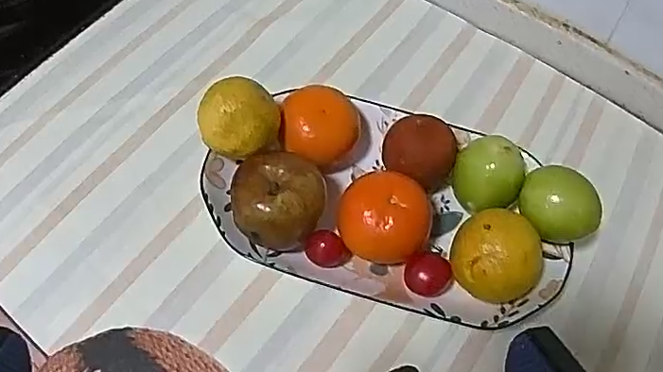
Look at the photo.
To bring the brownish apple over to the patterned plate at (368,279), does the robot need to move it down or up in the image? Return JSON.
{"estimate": "down"}
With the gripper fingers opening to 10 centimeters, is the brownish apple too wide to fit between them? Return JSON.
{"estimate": false}
